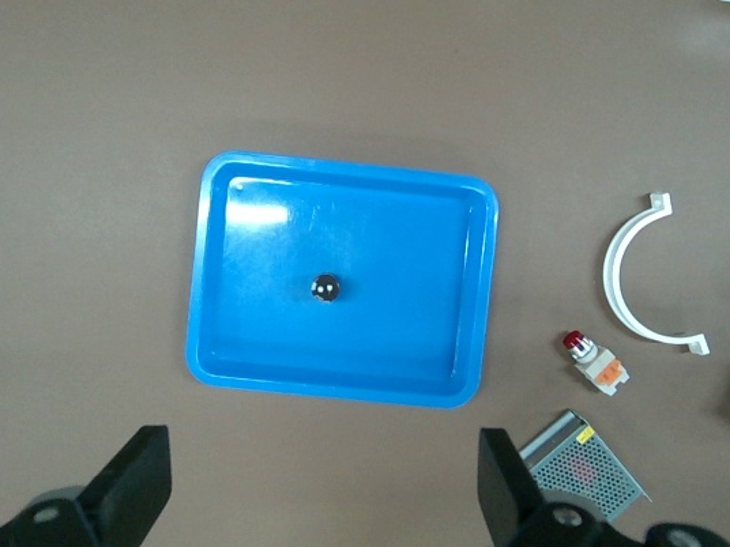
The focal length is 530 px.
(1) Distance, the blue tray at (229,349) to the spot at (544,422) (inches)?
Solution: 15.2
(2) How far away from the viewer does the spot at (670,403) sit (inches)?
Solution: 25.6
